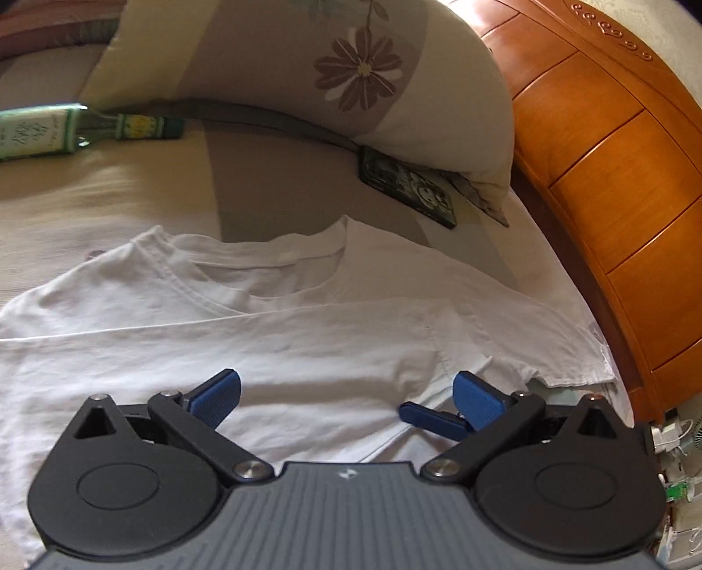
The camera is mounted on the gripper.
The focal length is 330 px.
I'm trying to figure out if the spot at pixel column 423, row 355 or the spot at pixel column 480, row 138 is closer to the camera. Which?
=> spot at pixel column 423, row 355
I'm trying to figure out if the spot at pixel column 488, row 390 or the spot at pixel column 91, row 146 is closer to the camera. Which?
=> spot at pixel column 488, row 390
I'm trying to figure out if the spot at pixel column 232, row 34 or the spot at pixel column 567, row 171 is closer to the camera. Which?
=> spot at pixel column 232, row 34
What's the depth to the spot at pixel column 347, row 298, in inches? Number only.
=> 10.5
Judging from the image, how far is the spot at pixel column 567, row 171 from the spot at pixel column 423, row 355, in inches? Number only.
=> 27.4
